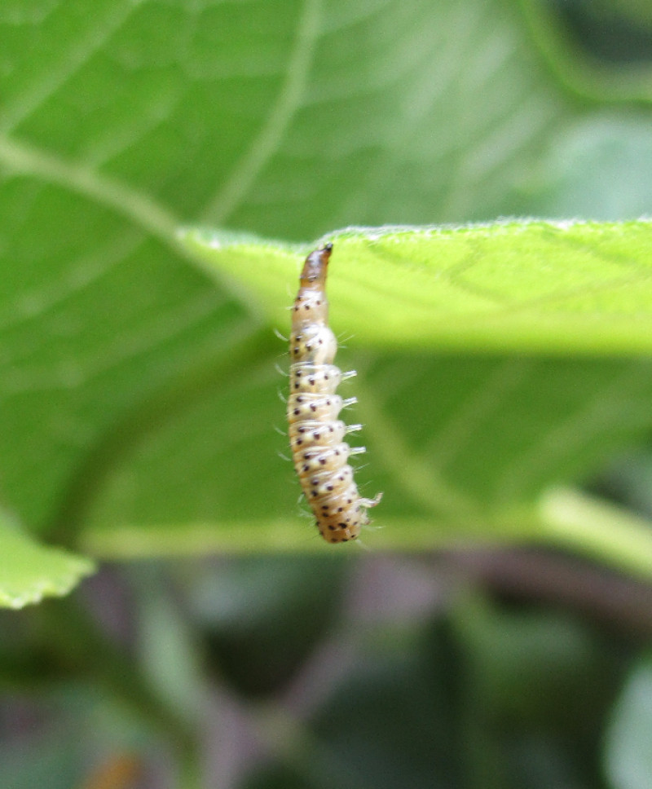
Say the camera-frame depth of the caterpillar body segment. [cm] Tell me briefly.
Approximately 6.8 cm.
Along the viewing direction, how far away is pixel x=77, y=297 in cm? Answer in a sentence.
I'd say 6.4 cm.
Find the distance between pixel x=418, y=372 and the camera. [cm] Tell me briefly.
7.0 cm or so.
